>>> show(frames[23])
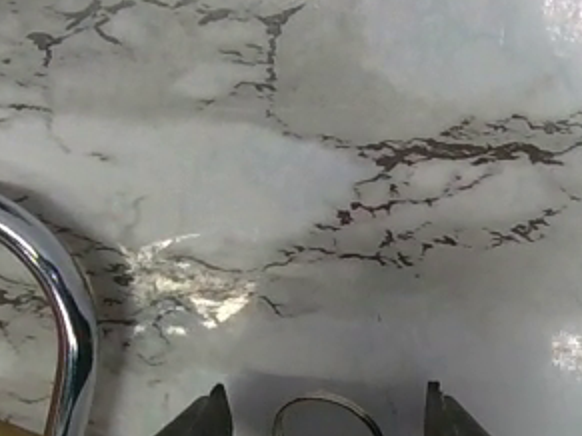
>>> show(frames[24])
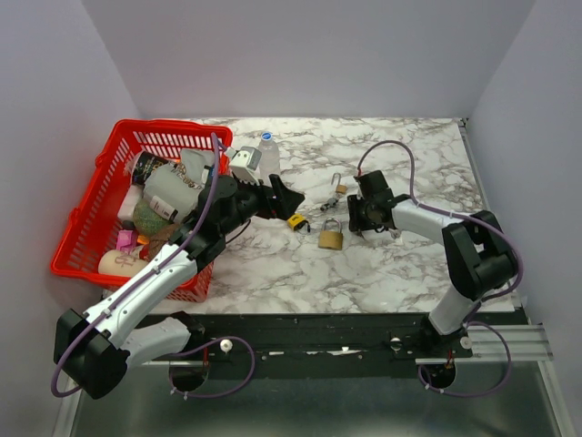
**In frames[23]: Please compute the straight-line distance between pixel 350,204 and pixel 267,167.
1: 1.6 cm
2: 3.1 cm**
1: 1.6 cm

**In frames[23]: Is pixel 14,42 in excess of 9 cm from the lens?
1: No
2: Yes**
2: Yes

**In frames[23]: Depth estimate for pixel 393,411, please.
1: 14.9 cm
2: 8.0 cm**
1: 14.9 cm

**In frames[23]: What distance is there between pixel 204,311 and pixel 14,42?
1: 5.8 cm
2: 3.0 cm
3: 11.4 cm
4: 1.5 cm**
1: 5.8 cm

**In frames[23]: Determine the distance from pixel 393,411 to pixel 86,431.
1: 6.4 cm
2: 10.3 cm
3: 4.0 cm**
1: 6.4 cm

